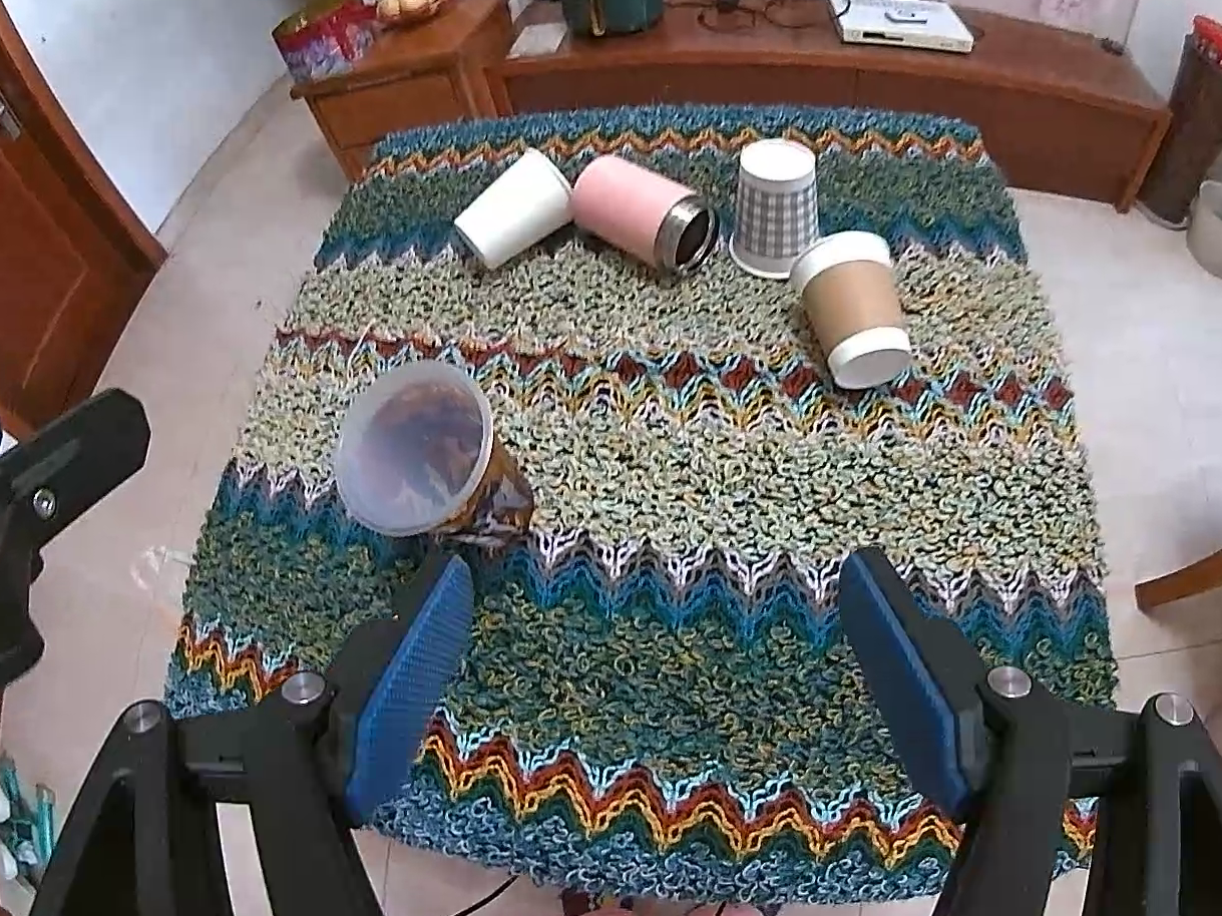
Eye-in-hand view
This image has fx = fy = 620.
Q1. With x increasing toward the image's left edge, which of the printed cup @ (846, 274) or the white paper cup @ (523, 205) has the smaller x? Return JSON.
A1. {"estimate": "the printed cup"}

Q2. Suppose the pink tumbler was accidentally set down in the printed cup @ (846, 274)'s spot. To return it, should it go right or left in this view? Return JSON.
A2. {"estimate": "left"}

